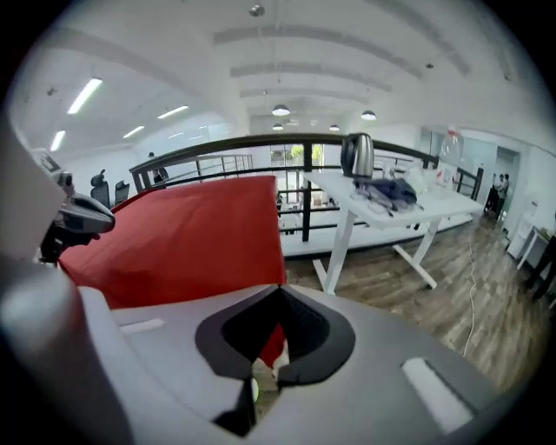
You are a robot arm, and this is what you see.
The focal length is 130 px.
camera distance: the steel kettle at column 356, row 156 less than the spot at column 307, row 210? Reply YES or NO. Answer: YES.
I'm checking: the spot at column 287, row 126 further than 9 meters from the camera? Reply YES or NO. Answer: NO.
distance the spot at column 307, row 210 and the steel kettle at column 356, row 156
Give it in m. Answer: 0.624 meters.
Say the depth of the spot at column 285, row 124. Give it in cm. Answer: 580.4 centimeters.
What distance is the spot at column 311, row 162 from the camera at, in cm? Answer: 90.7 centimeters.
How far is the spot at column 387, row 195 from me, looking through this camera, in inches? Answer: 13.2 inches.
